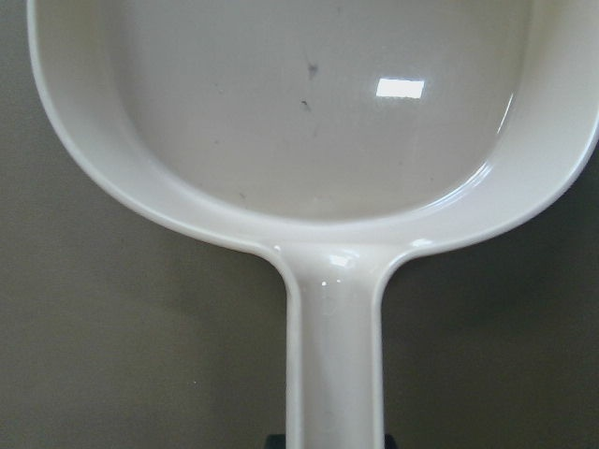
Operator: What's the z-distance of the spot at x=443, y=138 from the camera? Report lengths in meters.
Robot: Close to 0.205 meters.
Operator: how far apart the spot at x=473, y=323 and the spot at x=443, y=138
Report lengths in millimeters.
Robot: Close to 90 millimeters.
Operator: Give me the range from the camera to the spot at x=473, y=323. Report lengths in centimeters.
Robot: The depth is 21.2 centimeters.
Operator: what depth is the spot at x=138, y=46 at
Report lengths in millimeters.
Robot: 198 millimeters or so.
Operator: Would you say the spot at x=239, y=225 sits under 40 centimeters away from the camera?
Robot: Yes.
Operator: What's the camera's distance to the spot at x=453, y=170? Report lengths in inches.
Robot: That's 8.1 inches.
